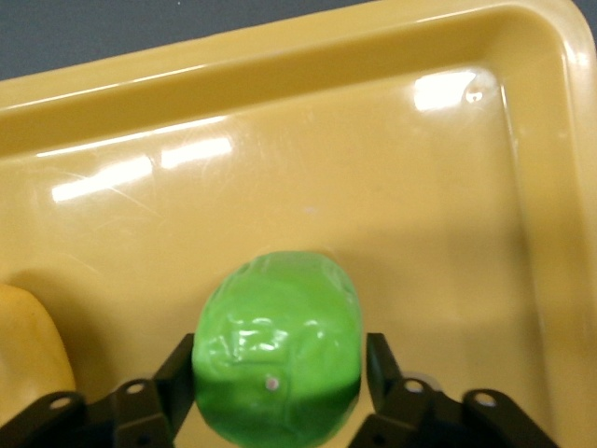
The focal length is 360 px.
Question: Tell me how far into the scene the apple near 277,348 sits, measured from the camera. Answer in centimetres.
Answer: approx. 11.7 cm

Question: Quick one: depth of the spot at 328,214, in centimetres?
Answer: approx. 18.2 cm

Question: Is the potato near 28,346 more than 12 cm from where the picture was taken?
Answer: yes

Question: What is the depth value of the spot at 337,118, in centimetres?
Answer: approx. 17.9 cm

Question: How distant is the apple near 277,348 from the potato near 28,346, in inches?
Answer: approx. 4.6 in

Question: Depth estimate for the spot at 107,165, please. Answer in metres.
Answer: approx. 0.184 m

